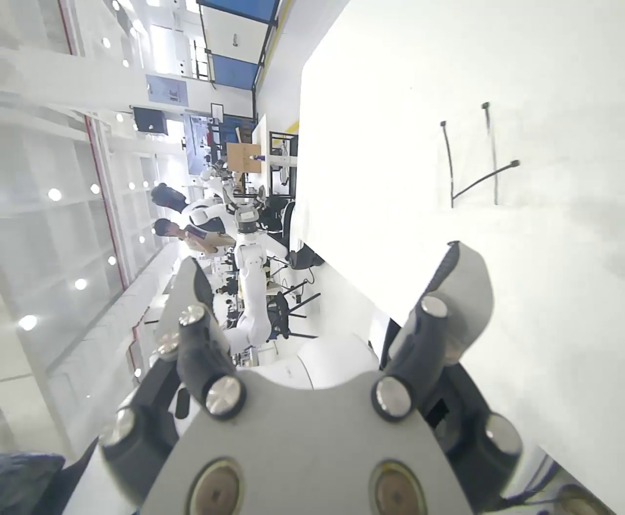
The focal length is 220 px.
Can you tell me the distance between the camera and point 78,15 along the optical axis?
3.136 m

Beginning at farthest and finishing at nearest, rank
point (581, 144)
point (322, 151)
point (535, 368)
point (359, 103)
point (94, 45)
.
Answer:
point (94, 45), point (322, 151), point (359, 103), point (535, 368), point (581, 144)

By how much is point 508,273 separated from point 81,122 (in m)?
5.605

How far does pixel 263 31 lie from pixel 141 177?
3708 millimetres

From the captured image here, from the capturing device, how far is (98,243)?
3.787 m

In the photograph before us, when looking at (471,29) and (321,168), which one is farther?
(321,168)

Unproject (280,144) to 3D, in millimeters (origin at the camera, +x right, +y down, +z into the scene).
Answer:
(-725, -1491, 3320)

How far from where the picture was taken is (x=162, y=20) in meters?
4.029

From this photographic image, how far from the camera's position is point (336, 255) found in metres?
0.627

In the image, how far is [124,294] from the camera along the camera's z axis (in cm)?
407.6

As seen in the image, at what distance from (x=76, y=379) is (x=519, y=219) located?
197.94 inches

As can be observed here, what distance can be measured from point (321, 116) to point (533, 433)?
744mm

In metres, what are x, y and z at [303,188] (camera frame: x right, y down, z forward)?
(-0.091, -0.203, 0.830)

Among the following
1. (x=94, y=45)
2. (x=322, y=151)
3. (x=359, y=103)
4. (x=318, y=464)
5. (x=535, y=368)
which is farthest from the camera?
(x=94, y=45)

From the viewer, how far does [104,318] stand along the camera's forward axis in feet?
11.733

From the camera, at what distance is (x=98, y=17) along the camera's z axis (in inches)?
137.44

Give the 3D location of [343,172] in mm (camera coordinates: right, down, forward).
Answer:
(39, -172, 544)

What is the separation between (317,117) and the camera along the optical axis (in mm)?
674

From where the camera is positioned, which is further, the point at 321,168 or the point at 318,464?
the point at 321,168

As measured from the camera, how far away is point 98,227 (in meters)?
3.803

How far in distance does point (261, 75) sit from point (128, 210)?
3.940 metres

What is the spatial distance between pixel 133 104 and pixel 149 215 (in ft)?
7.248

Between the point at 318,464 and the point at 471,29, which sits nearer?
the point at 318,464
